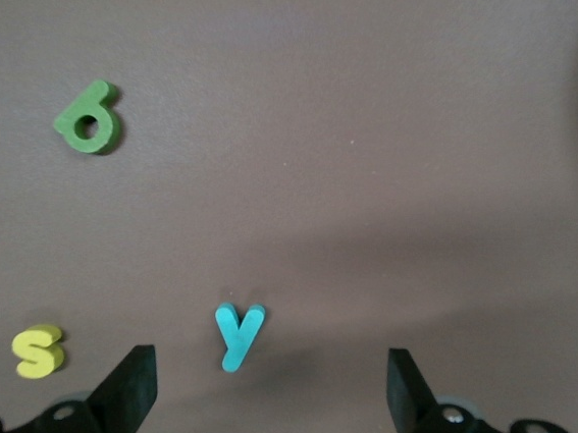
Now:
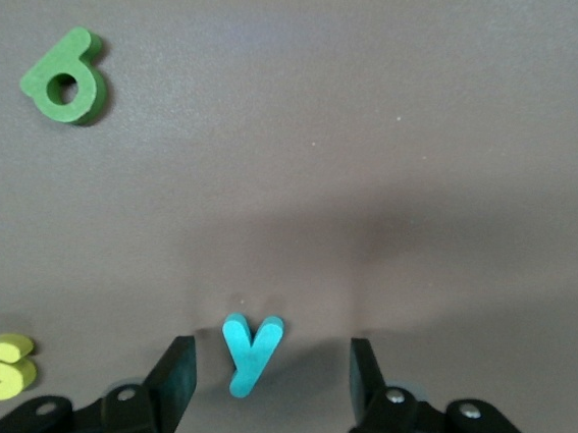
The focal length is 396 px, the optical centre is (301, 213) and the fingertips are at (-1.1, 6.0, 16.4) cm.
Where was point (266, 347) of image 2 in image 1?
[250, 329]
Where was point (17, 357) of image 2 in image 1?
[50, 342]
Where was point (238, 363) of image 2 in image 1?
[228, 343]
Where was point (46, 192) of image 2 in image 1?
[72, 208]
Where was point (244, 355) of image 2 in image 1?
[232, 336]
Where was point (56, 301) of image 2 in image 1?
[80, 296]
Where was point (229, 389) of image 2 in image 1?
[222, 364]
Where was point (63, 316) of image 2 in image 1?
[86, 308]
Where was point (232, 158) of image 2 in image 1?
[220, 177]
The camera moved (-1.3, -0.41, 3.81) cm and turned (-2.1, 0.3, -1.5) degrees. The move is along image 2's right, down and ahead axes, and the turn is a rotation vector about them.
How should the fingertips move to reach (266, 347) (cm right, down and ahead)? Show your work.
In image 1: (250, 329)
Lens distortion: small
Without the rotation = (250, 329) rotated by (2.1, -0.3, 1.5) degrees = (246, 312)
Parallax in y = 312 - 347 = -35 px
Pixels from centre = 312 - 213 = 99 px
Depth = (focal length × move down - pixels from centre × move ahead) / parallax = (396 × (-0.41) - 99 × 3.81) / (-35) = (-162.36 - 377.19) / (-35) = -539.55 / (-35) = 15.4 cm
Right of the camera = (x - centre x) × depth / focal length = (266 - 301) × 15.4 / 396 = -1.4 cm
Down from the camera = (y - centre y) × depth / focal length = (347 - 213) × 15.4 / 396 = 5.2 cm
From the fingertips = (right, down, depth) - fingertips = (-1.4, 5.2, 15.4) - (-1.1, 6.0, 16.4) = (-0.3, -0.8, -1.0) cm
Is that point where the fingertips would close? yes
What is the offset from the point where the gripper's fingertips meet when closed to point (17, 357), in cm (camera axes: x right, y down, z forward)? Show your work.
In image 1: (50, 342)
Lens distortion: small
Without the rotation = (50, 342) rotated by (2.1, -0.3, 1.5) degrees = (47, 320)
Parallax in y = 320 - 357 = -37 px
Pixels from centre = 320 - 213 = 107 px
Depth = (focal length × move down - pixels from centre × move ahead) / parallax = (396 × (-0.41) - 107 × 3.81) / (-37) = (-162.36 - 407.67) / (-37) = -570.03 / (-37) = 15.4 cm
Right of the camera ≈ -11.2 cm
Down from the camera ≈ 5.7 cm
From the fingertips = (right, down, depth) - fingertips = (-11.2, 5.7, 15.4) - (-1.1, 6.0, 16.4) = (-10.1, -0.3, -1.0) cm
Is that point where the fingertips would close? no
